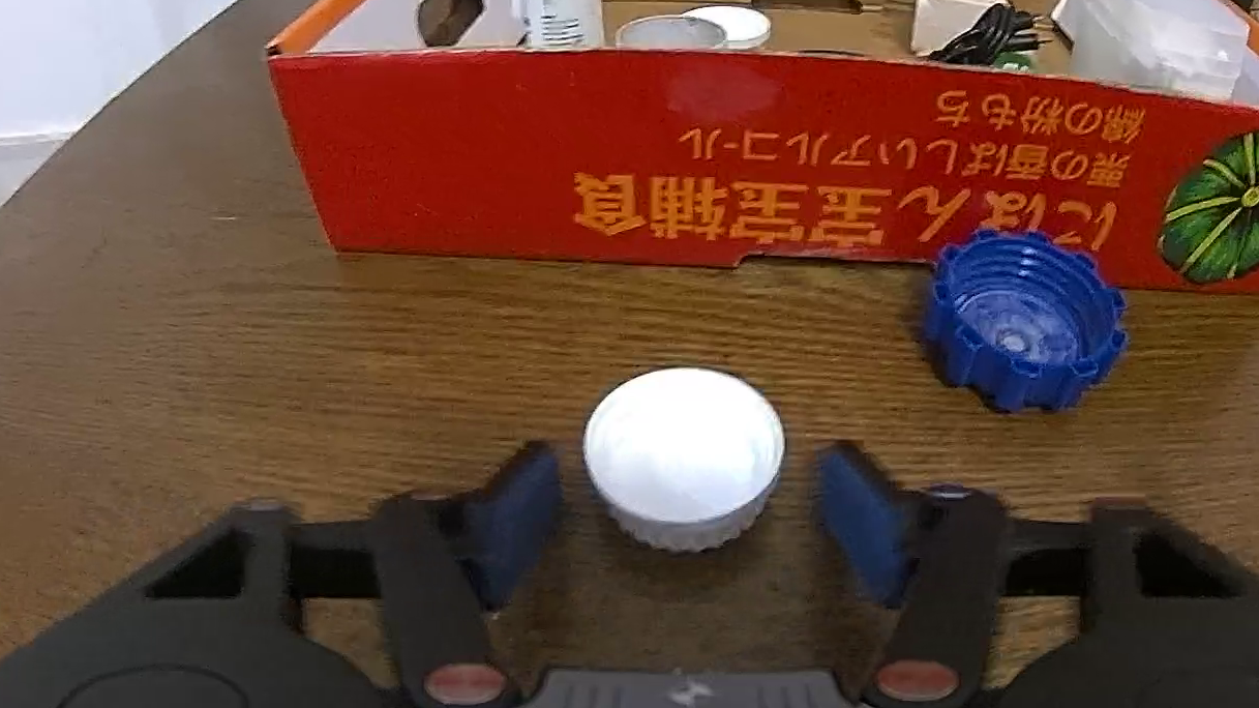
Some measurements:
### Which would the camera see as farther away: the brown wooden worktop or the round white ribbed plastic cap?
The brown wooden worktop.

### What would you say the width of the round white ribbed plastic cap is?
About 0.041 metres across.

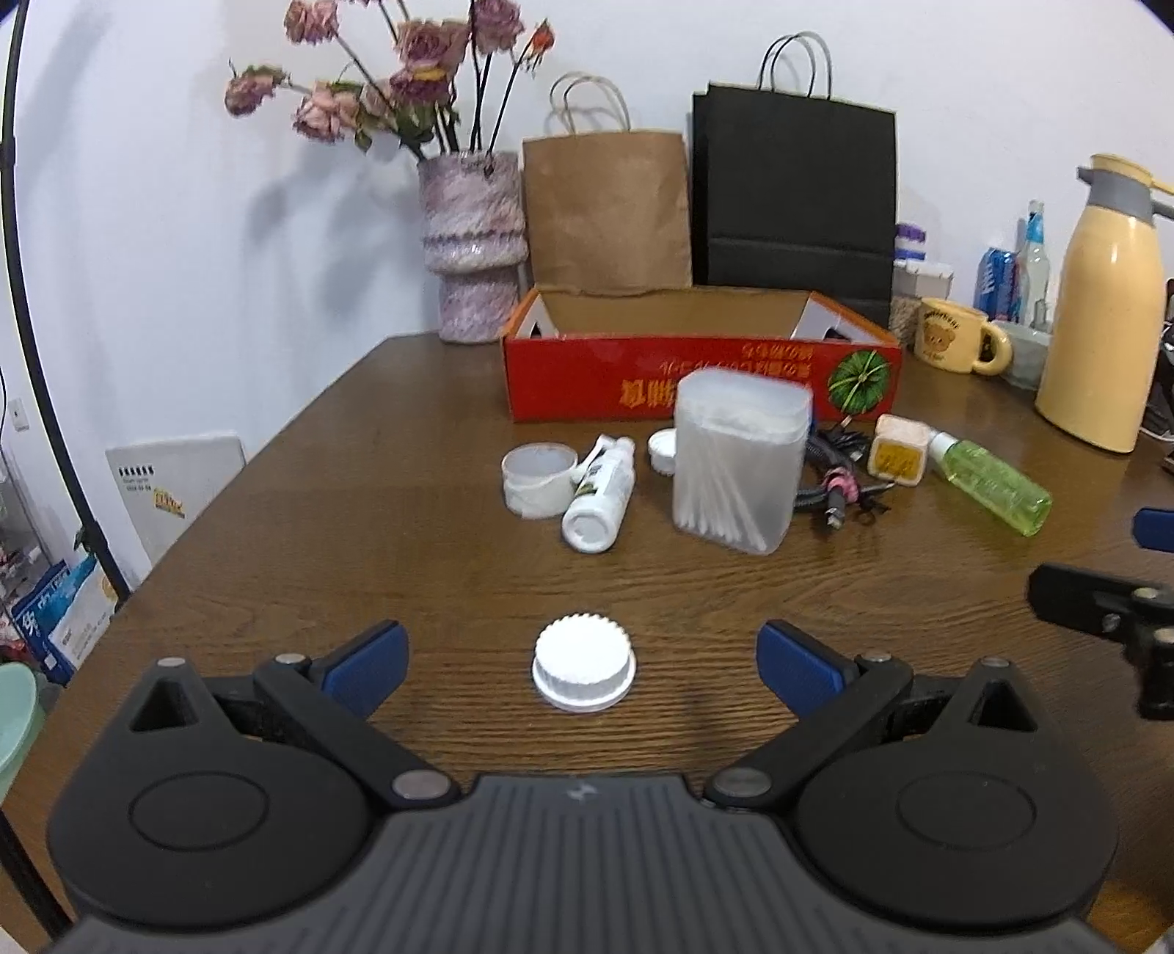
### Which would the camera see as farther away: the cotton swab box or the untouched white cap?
The cotton swab box.

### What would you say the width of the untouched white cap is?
About 0.040 metres across.

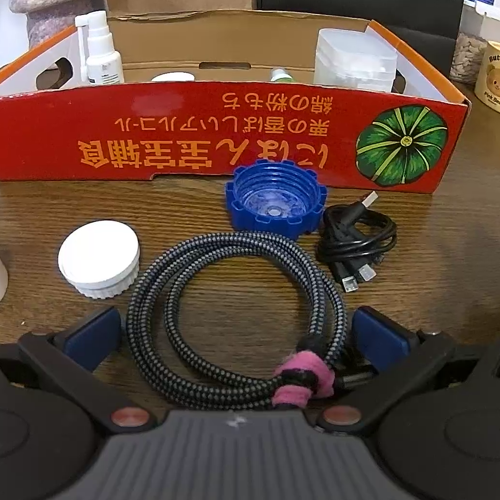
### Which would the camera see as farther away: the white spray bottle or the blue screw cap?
The white spray bottle.

